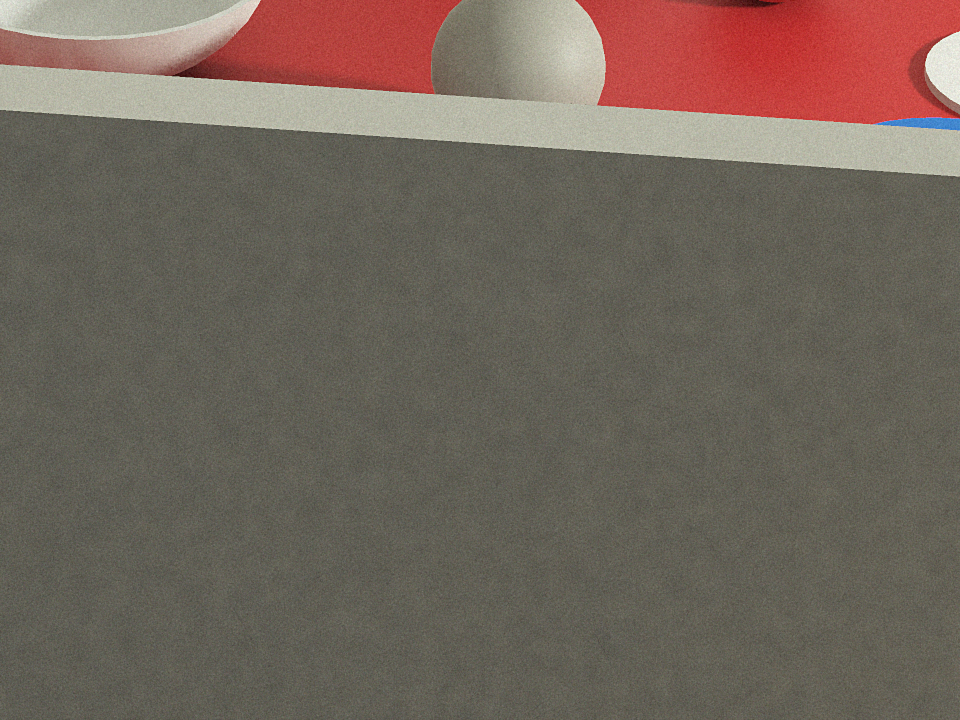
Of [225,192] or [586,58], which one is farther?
[586,58]

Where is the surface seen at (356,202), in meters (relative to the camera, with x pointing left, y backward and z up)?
(0.026, -0.620, 0.033)

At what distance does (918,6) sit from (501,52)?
0.25 m

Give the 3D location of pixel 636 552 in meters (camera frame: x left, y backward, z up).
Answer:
(-0.035, -0.662, -0.043)

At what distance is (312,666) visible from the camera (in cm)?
68.7

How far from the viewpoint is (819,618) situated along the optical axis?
0.67 m

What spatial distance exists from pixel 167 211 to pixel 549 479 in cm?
10.3

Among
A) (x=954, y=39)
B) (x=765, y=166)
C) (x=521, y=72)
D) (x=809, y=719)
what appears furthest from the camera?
(x=954, y=39)

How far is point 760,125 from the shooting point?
62.1 cm

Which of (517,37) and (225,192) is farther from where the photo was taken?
(517,37)

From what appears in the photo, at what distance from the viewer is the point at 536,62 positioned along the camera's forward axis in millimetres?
1106

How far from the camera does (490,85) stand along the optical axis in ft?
3.64

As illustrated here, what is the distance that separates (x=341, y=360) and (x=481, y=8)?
494 millimetres

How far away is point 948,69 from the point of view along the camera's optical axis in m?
1.22

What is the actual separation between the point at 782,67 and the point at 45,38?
0.30 meters

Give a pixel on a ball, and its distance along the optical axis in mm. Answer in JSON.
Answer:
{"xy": [519, 52], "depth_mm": 1106}

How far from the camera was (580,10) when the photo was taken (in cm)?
112.6

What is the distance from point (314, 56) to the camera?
47.80 inches
